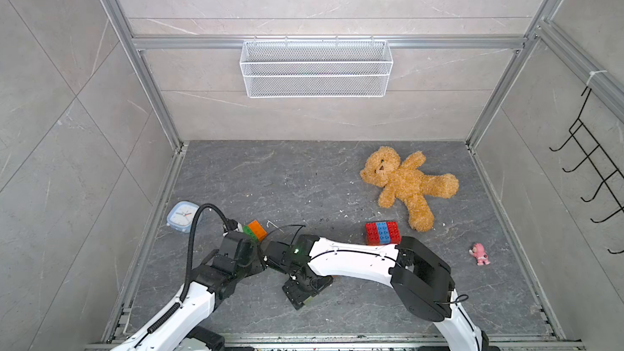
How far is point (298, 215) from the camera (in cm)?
102.3
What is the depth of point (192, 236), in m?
0.633
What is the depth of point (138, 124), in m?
1.046
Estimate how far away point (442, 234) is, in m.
0.983
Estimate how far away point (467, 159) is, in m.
1.191
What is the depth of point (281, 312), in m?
0.831
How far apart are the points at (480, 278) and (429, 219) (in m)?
0.210
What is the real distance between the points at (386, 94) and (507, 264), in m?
0.622
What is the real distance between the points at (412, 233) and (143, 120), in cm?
96.3
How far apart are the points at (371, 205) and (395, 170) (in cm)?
14.2
